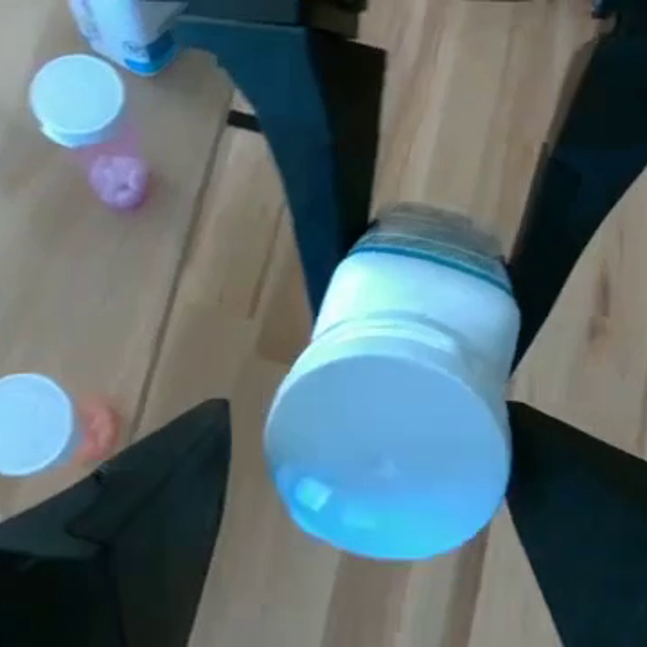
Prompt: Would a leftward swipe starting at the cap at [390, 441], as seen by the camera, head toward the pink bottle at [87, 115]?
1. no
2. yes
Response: 2.

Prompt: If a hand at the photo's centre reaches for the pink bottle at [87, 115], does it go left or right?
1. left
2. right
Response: 1.

